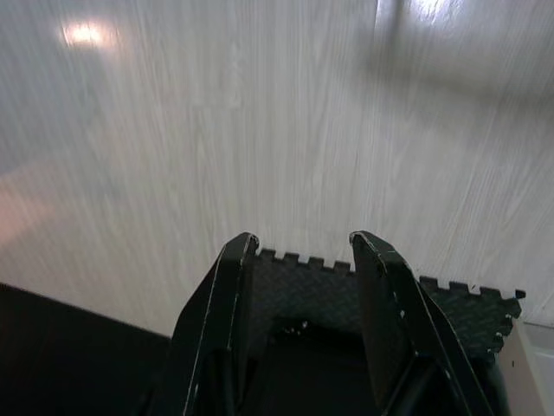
Which is nearer to the camera, would you say: the point at (130, 81) or the point at (271, 341)?
=> the point at (130, 81)
From where the camera sits, does the point at (108, 100) lie nearer than the point at (458, 96)?
=> nope
Tell me how far into the scene the point at (87, 256) sits, measured from the camera. A rough figure will do.
=> 93 cm
How far away from the viewer does the point at (444, 242) sit? A rough figure will do.
=> 63 cm
Report the depth value at the point at (320, 104). A rough figure will do.
=> 55 cm
Length of the straight line joining the point at (458, 96) and the point at (271, 341)? A rough figure will do.
=> 64 cm
